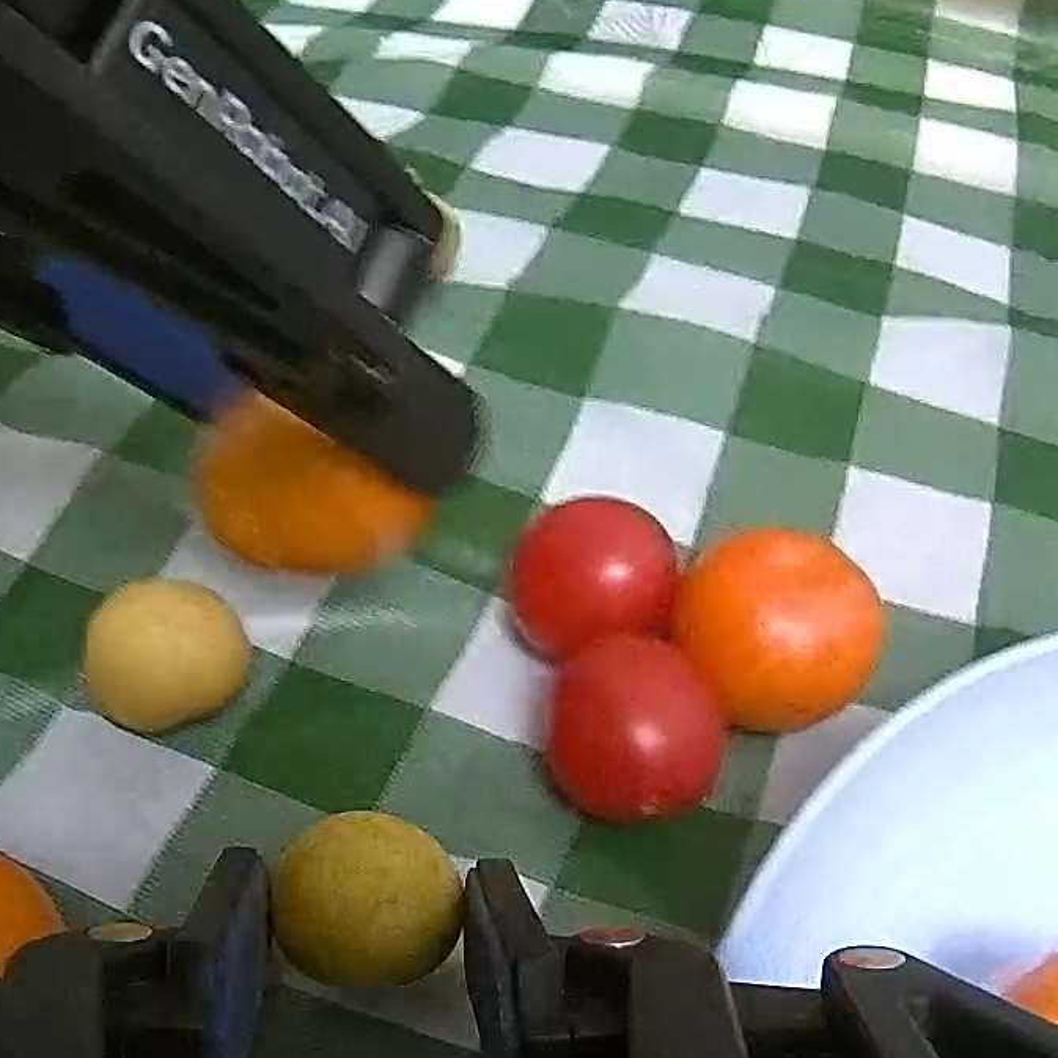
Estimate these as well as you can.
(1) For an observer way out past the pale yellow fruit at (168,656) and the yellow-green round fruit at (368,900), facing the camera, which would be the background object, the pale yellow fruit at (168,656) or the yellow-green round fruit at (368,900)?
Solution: the yellow-green round fruit
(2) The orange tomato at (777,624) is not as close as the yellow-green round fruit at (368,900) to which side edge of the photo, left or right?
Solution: left
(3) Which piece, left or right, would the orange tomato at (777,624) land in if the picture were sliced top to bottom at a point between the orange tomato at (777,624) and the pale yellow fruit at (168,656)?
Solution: right
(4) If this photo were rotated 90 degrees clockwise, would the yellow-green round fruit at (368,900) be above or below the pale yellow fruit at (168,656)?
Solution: below
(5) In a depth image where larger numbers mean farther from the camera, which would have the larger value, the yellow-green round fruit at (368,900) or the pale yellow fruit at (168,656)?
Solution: the pale yellow fruit
